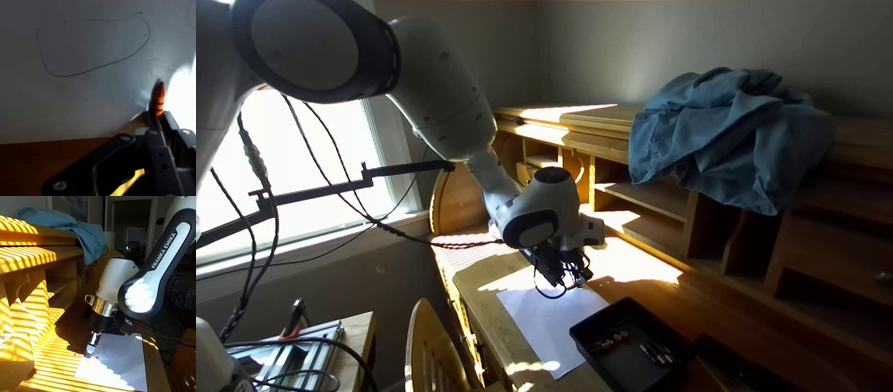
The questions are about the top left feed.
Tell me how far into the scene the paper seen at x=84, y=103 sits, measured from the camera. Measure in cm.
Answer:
15.6 cm
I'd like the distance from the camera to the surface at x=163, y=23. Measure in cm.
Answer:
12.1 cm
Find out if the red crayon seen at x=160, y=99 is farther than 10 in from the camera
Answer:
no
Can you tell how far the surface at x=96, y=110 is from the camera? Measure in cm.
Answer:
16.1 cm
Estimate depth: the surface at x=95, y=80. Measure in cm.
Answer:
14.5 cm
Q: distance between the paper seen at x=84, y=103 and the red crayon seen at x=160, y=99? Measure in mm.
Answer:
58 mm
